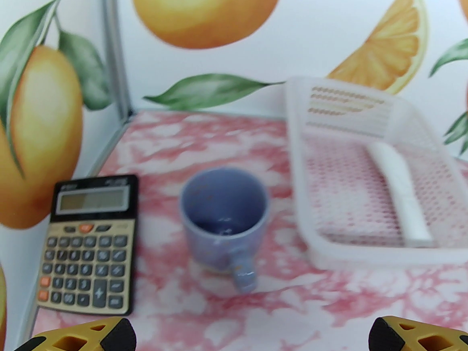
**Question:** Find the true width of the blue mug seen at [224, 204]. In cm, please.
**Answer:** Roughly 7.7 centimetres.

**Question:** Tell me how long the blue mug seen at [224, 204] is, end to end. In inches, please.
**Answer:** 4.3 inches.

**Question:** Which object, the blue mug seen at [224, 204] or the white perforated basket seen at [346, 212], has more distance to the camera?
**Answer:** The white perforated basket is the more distant one.

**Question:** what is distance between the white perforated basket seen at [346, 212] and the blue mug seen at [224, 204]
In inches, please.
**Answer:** About 7.0 inches, straight-line.

